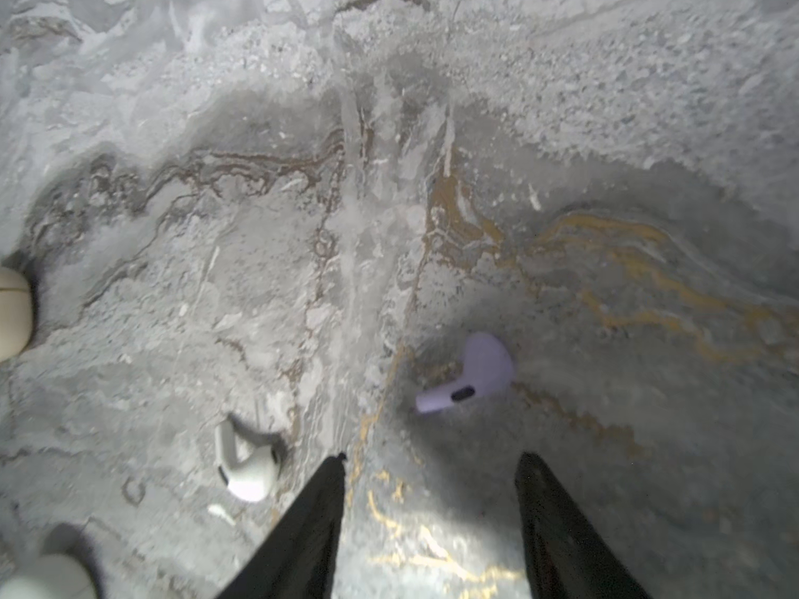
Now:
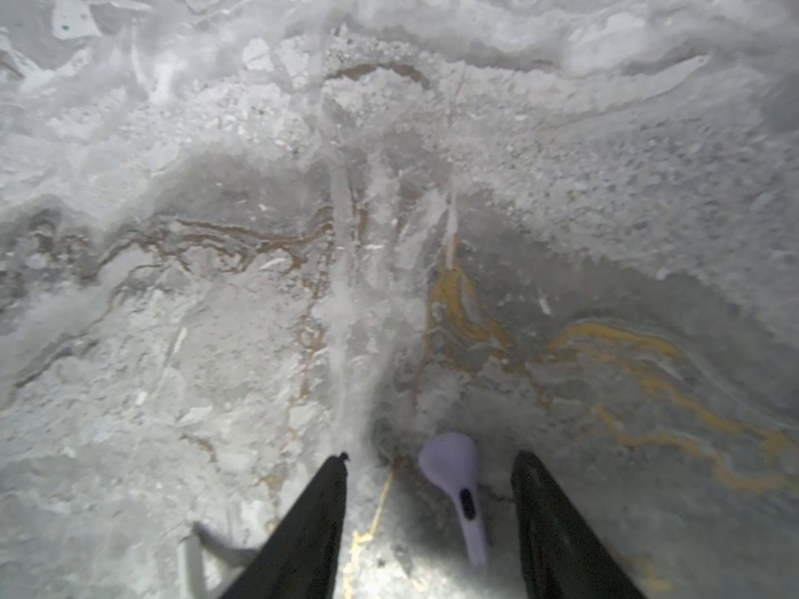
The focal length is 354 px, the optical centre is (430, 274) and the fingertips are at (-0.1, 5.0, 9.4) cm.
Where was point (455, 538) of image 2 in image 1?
[450, 416]
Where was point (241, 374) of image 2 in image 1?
[266, 284]
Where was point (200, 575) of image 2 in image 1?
[233, 456]
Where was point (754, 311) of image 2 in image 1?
[739, 191]
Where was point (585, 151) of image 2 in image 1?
[576, 53]
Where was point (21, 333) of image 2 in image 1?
[86, 261]
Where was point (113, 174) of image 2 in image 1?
[156, 118]
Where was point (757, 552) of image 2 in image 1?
[734, 419]
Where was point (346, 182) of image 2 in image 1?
[354, 105]
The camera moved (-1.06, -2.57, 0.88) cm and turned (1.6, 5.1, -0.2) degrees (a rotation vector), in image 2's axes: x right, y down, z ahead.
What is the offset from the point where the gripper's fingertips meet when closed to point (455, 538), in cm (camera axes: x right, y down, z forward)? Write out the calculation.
Same point in image 1: (450, 416)
Lens distortion: small
Corrected for the turn = (450, 416) rotated by (-1.6, -5.1, 0.2) degrees = (418, 427)
Disparity in y = 427 - 538 = -111 px
Pixels from centre = 427 - 274 = 153 px
Depth = (focal length * move down - pixels from centre * move ahead) / disparity = (354 * (-2.57) - 153 * 0.88) / (-111) = (-909.78 - 134.64) / (-111) = -1044.42 / (-111) = 9.4 cm
Right of the camera ≈ 0.7 cm
Down from the camera ≈ 6.6 cm
Offset = (right, down, depth) - fingertips = (0.7, 6.6, 9.4) - (-0.1, 5.0, 9.4) = (0.8, 1.6, 0.0) cm
Between the fingers? maybe
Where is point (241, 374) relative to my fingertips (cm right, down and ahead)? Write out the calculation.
Same point in image 1: (266, 284)
Lens distortion: small
Corrected for the turn = (266, 284) rotated by (-1.6, -5.1, 0.2) degrees = (226, 294)
Disparity in y = 294 - 374 = -80 px
Pixels from centre = 294 - 274 = 20 px
Depth = (focal length * move down - pixels from centre * move ahead) / disparity = (354 * (-2.57) - 20 * 0.88) / (-80) = (-909.78 - 17.6) / (-80) = -927.38 / (-80) = 11.6 cm
Right of the camera ≈ -6.2 cm
Down from the camera ≈ 3.1 cm
Offset = (right, down, depth) - fingertips = (-6.2, 3.1, 11.6) - (-0.1, 5.0, 9.4) = (-6.1, -1.9, 2.2) cm
Between the fingers? no
